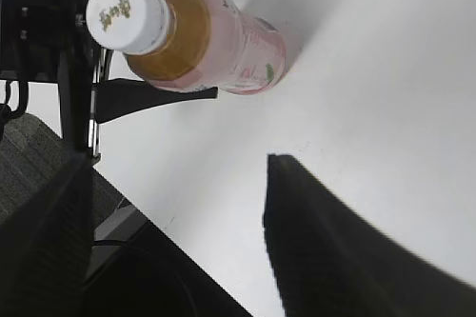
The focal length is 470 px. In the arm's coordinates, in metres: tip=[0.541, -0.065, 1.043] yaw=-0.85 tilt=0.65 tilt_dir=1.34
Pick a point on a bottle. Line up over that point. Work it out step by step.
Bottle: pixel (185, 38)
Where the gripper would land: (311, 153)
Offset right in the image: about -0.041 m
Offset up in the image: about 0.064 m
Image right, in the arm's axes = (cos(yaw), sin(yaw)) = (cos(-0.85), sin(-0.85)) = (0.660, -0.751)
Image up, in the arm's axes = (-sin(yaw), cos(yaw)) = (0.751, 0.660)
Move = offset right * image right + offset up * image up = -0.041 * (0.660, -0.751) + 0.064 * (0.751, 0.660) = (0.021, 0.073) m
Goal = tip + move = (0.541, -0.065) + (0.021, 0.073) = (0.562, 0.008) m
Distance to move = sqrt(0.021^2 + 0.073^2) = 0.076 m
Already lined up (within 0.02 m)? 0.076 >= 0.02, so no
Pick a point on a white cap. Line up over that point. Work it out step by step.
White cap: pixel (128, 14)
Where the gripper would land: (311, 153)
Offset right in the image: about -0.053 m
Offset up in the image: about 0.069 m
Image right, in the arm's axes = (cos(yaw), sin(yaw)) = (cos(-0.85), sin(-0.85)) = (0.660, -0.751)
Image up, in the arm's axes = (-sin(yaw), cos(yaw)) = (0.751, 0.660)
Move = offset right * image right + offset up * image up = -0.053 * (0.660, -0.751) + 0.069 * (0.751, 0.660) = (0.017, 0.085) m
Goal = tip + move = (0.541, -0.065) + (0.017, 0.085) = (0.558, 0.020) m
Distance to move = sqrt(0.017^2 + 0.085^2) = 0.087 m
Already lined up (within 0.02 m)? 0.087 >= 0.02, so no
